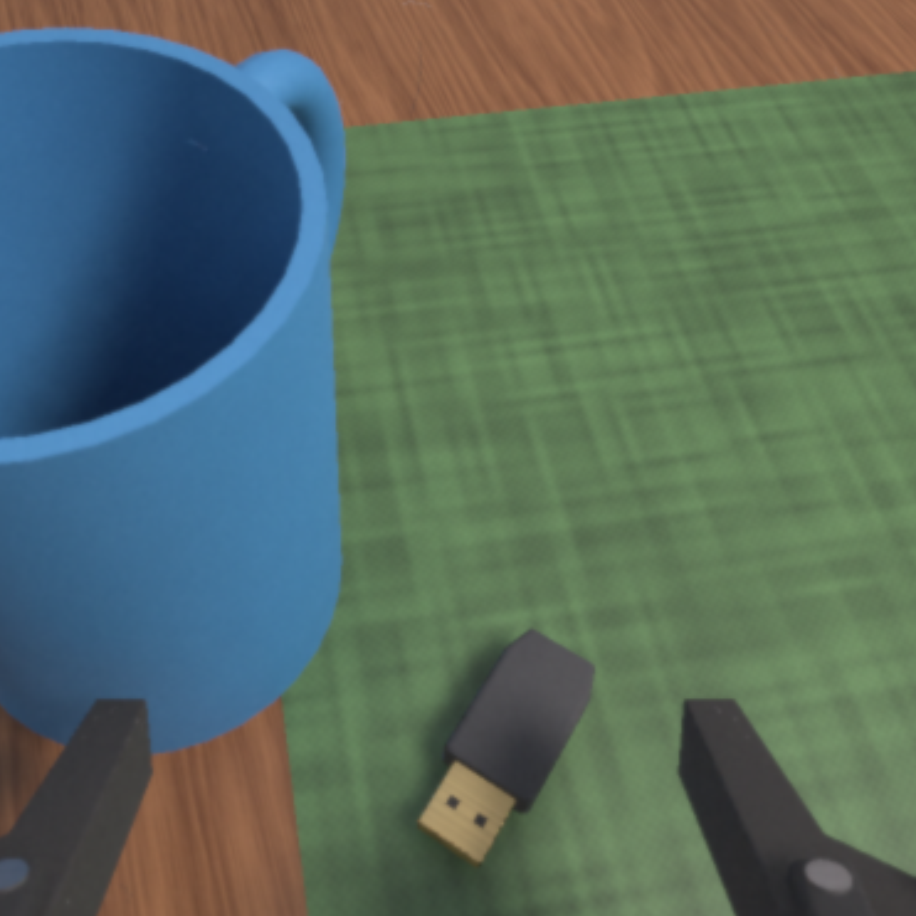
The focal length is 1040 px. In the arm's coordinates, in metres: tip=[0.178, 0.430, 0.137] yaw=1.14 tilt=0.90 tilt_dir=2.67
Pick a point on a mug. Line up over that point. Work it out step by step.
Mug: at (50, 307)
Spot straight below the gripper: (405, 807)
Offset right in the picture ~ -0.065 m
Offset up in the picture ~ 0.074 m
Picture right, in the arm's axes = (cos(yaw), sin(yaw)) = (cos(1.14), sin(1.14)) = (0.418, 0.909)
Picture up, in the arm's axes = (-sin(yaw), cos(yaw)) = (-0.909, 0.418)
Move = offset right * picture right + offset up * picture up = -0.065 * (0.418, 0.909) + 0.074 * (-0.909, 0.418) = (-0.094, -0.028) m
Goal = tip + move = (0.178, 0.430) + (-0.094, -0.028) = (0.084, 0.402) m
Length of the move = sqrt((-0.094)**2 + (-0.028)**2) = 0.098 m
Already lined up (within 0.02 m)? 0.098 >= 0.02, so no
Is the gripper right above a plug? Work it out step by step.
Plug: at (507, 744)
Spot straight below the gripper: (405, 807)
Offset right in the picture ~ 0.017 m
Offset up in the picture ~ 0.008 m
Picture right, in the arm's axes = (cos(yaw), sin(yaw)) = (cos(1.14), sin(1.14)) = (0.418, 0.909)
Picture up, in the arm's axes = (-sin(yaw), cos(yaw)) = (-0.909, 0.418)
Move = offset right * picture right + offset up * picture up = 0.017 * (0.418, 0.909) + 0.008 * (-0.909, 0.418) = (0.000, 0.019) m
Goal = tip + move = (0.178, 0.430) + (0.000, 0.019) = (0.178, 0.449) m
Length of the move = sqrt(0.000**2 + 0.019**2) = 0.019 m
Lined up (within 0.02 m)? 0.019 < 0.02, so yes
